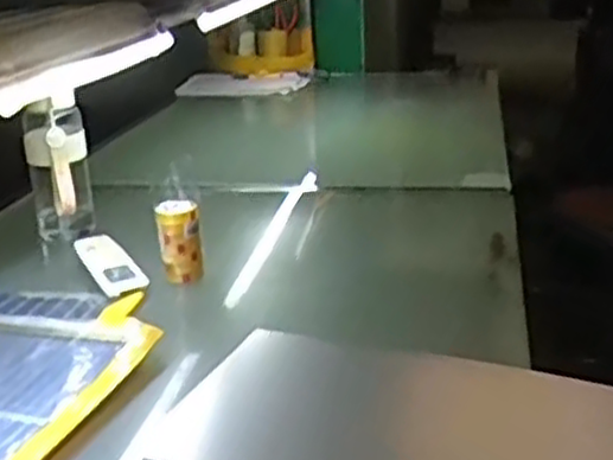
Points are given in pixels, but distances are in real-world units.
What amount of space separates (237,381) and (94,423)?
0.20 meters

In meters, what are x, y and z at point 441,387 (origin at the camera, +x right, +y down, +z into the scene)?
(0.135, 0.157, 0.868)

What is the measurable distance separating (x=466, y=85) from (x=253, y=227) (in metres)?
1.34

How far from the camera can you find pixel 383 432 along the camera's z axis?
2.990 feet

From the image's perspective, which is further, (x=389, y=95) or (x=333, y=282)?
(x=389, y=95)

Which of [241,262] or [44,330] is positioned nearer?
[44,330]

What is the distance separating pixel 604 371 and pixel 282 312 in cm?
106.9

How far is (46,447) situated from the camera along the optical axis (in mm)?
739

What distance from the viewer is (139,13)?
1.26m

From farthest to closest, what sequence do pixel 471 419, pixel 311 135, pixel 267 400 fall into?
pixel 311 135 → pixel 267 400 → pixel 471 419

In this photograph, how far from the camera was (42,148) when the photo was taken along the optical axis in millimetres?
1226

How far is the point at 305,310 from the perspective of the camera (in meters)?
1.72

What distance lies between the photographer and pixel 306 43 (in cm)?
287.2

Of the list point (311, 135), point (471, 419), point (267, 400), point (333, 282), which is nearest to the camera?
point (471, 419)

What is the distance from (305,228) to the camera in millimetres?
1642

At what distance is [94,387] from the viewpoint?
0.82 m

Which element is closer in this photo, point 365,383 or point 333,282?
point 365,383

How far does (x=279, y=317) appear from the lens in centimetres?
176.3

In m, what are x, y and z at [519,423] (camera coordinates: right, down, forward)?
(0.206, 0.188, 0.842)

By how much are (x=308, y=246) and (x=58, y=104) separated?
0.57m

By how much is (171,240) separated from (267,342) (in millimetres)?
221

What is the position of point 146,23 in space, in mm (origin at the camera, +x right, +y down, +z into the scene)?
(-234, -303, 1267)

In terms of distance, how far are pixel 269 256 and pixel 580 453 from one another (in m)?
0.95
